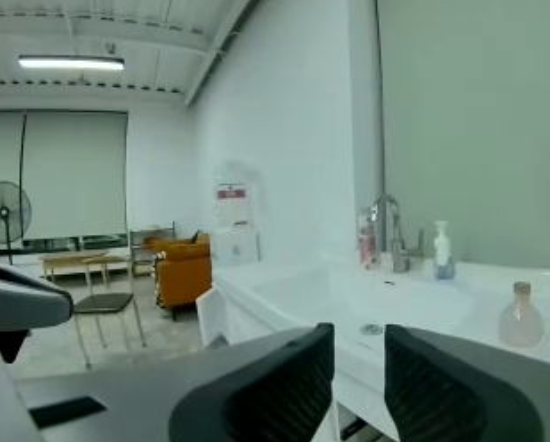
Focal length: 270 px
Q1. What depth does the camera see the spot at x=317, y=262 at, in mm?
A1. 1091 mm

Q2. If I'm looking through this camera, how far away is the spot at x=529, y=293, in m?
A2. 0.310 m

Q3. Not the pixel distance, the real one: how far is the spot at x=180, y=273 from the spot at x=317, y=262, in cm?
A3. 179.7 cm

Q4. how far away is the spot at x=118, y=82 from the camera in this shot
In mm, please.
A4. 4262 mm

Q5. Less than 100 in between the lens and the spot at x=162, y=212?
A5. no

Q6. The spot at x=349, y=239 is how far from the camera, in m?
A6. 1.088 m

